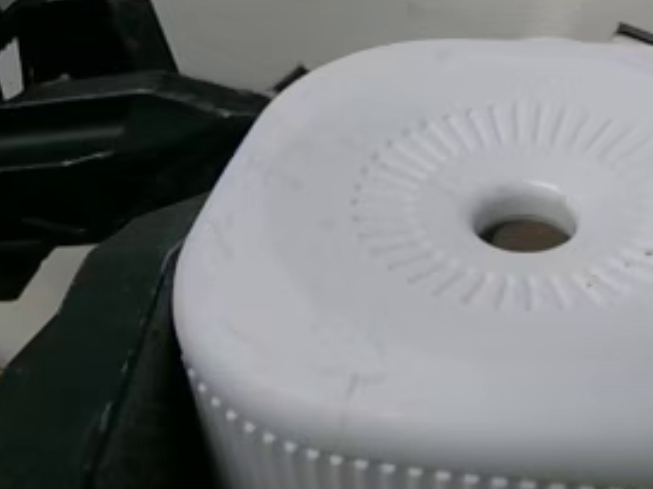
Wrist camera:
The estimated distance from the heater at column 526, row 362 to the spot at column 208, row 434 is 2.6 centimeters.
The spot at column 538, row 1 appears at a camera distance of 12.8 centimeters.
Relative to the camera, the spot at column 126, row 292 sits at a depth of 7.9 centimeters.
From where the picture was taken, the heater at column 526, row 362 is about 6.5 centimeters away.
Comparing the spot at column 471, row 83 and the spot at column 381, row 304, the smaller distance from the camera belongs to the spot at column 381, row 304.
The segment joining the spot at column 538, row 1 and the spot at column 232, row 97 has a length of 4.6 centimeters.
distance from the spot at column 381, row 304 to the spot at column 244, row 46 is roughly 8.7 centimeters
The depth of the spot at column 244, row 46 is 14.9 centimeters.
